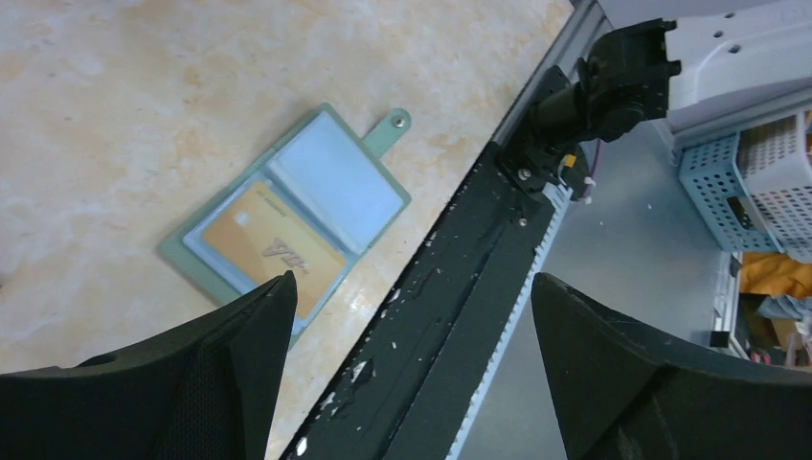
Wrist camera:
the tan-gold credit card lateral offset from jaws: Left: 10.2 centimetres
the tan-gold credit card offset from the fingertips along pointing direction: 9.2 centimetres
